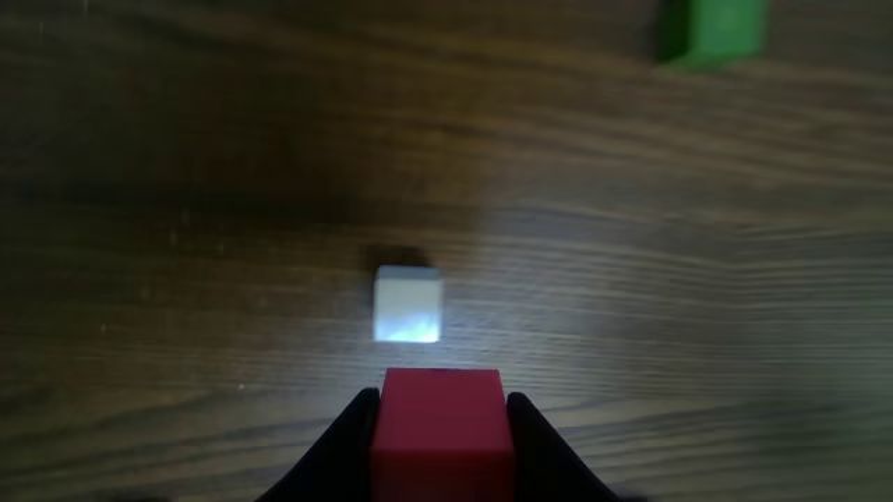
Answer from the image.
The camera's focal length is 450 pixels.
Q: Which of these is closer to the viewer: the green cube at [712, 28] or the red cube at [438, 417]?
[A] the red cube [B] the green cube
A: A
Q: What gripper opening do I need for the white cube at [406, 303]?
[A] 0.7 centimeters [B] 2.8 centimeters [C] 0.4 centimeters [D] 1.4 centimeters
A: B
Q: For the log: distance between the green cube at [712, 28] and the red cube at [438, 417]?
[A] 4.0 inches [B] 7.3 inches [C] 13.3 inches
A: B
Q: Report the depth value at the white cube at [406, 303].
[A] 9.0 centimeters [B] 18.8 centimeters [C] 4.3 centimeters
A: B
